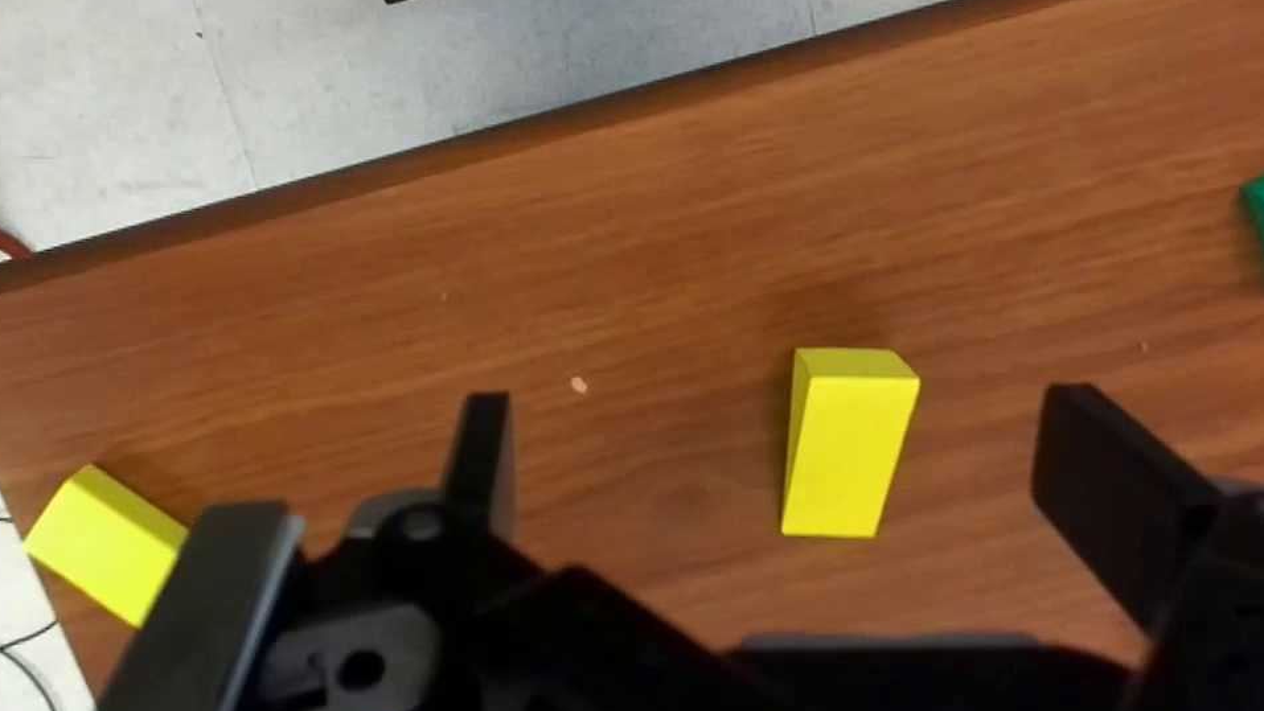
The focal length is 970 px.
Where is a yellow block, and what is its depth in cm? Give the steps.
Pixel: (853, 382)
Opposite edges: (843, 537), (858, 349)
Span in the image = √((858 − 843)² + (537 − 349)²) = 189 px
True span ≈ 5.5 cm
Depth = focal length × true span / span in the image = 970 × 5.5 / 189 = 28.2 cm
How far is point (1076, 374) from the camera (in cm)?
29.1
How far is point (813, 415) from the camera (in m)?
0.266
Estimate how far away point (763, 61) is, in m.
0.277
